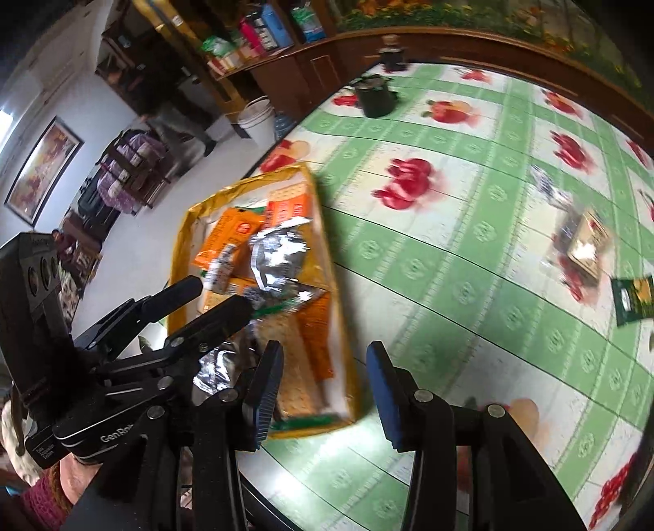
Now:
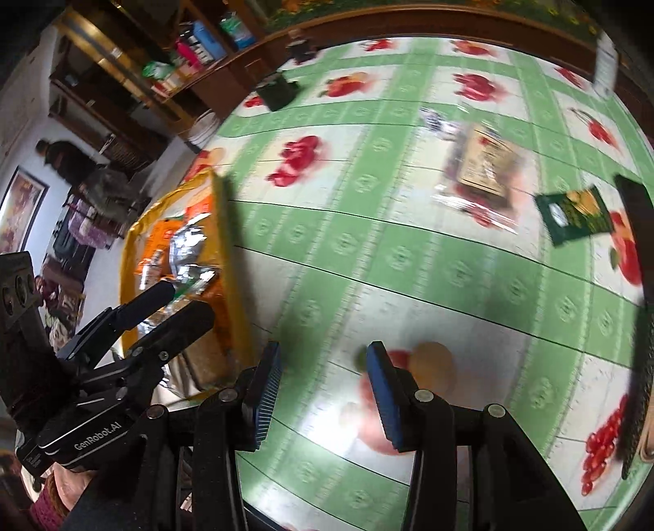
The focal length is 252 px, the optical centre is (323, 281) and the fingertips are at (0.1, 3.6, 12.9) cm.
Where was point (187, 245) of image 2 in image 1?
[282, 252]
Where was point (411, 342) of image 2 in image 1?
[512, 397]
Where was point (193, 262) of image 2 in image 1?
[291, 275]
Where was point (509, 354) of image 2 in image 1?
[574, 412]
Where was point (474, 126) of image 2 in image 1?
[588, 207]
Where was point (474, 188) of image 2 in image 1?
[577, 265]
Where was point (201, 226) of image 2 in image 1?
[300, 233]
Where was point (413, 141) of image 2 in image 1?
[525, 198]
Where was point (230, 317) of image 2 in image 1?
[331, 346]
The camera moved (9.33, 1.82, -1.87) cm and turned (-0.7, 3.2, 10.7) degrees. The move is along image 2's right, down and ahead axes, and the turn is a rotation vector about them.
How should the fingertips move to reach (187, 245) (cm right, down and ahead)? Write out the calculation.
Match in image 1: (282, 252)
Lens distortion: too large to triangulate
Estimated depth ~ 24.4 cm
Right of the camera ~ -14.7 cm
Down from the camera ~ -3.9 cm
Offset = (right, down, depth) - fingertips = (-14.7, -3.9, 24.4) - (0.1, 3.6, 12.9) = (-14.8, -7.5, 11.5) cm
Between the fingers? no
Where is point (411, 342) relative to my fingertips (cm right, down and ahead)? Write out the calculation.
Match in image 1: (512, 397)
Lens distortion: too large to triangulate
Estimated depth ~ 17.2 cm
Right of the camera ~ 6.4 cm
Down from the camera ~ 4.4 cm
Offset = (right, down, depth) - fingertips = (6.4, 4.4, 17.2) - (0.1, 3.6, 12.9) = (6.3, 0.8, 4.3) cm
Between the fingers? no
